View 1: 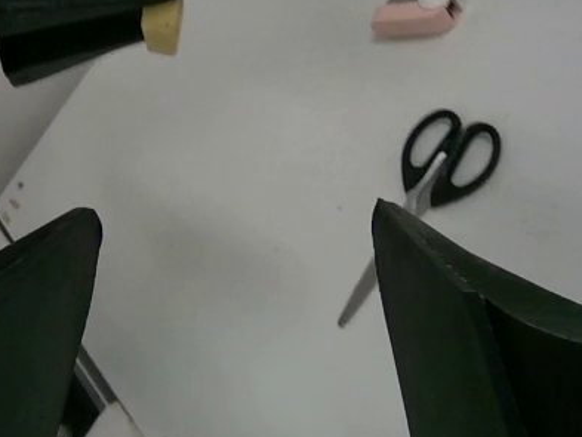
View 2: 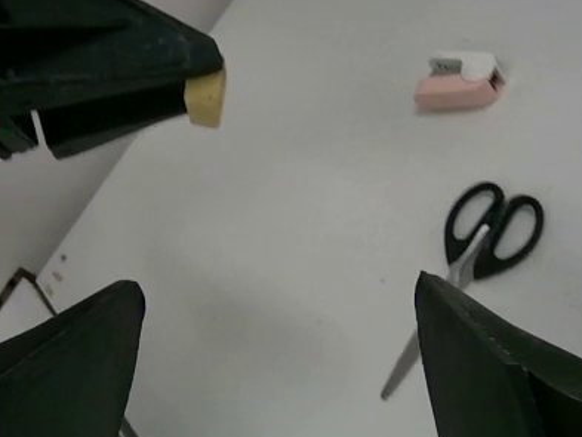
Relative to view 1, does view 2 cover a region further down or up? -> up
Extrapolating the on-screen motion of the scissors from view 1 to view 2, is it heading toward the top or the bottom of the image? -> the bottom
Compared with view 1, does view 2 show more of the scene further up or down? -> up
